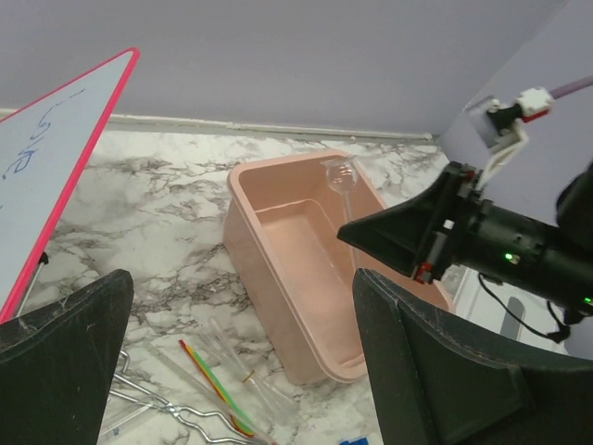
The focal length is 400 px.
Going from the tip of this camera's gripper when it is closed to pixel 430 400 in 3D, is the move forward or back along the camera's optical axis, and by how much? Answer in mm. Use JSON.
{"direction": "back", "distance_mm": 60}

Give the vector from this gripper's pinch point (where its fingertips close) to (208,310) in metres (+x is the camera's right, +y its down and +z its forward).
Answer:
(-0.101, 0.100, 0.394)

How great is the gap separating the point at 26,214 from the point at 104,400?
0.246m

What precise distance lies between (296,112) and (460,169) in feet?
1.742

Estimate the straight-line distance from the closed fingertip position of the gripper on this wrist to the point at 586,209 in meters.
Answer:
0.255

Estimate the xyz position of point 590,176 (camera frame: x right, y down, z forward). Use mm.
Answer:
(195, -30, 282)

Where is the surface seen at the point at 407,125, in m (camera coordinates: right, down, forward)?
(0.258, -0.228, 0.970)

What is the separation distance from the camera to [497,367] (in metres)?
0.064

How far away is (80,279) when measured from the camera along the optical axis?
0.493 meters

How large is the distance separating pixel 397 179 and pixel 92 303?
82.0 centimetres

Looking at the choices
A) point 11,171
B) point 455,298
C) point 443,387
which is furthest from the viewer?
point 455,298

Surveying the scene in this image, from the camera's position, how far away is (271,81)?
0.719m

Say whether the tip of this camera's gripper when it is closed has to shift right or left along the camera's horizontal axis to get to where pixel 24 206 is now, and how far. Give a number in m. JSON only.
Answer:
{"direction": "left", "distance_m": 0.203}

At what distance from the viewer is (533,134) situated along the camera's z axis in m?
0.858

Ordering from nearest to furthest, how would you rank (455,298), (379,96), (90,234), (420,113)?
(90,234) → (455,298) → (379,96) → (420,113)

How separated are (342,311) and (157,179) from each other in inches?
14.11

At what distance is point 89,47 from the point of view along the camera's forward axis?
1.818 ft

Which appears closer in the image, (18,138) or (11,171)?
(11,171)

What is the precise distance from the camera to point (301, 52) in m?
0.689

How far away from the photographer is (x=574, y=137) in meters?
0.794

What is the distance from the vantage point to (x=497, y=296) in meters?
0.762

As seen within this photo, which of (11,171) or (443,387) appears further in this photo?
(11,171)

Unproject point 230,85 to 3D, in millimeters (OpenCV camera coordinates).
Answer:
(-117, -240, 699)

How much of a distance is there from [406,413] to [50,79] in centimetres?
67.0

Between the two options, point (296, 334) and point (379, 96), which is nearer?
point (296, 334)

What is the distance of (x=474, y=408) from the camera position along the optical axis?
0.230 ft

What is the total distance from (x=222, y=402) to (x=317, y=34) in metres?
0.577
